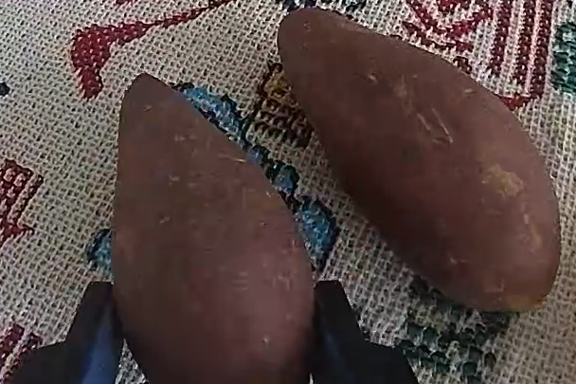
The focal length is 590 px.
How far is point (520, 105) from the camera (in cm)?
14.2
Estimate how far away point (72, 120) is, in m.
0.160
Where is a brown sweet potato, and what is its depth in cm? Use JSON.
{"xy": [209, 256], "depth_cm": 9.8}
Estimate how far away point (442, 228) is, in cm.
10.2
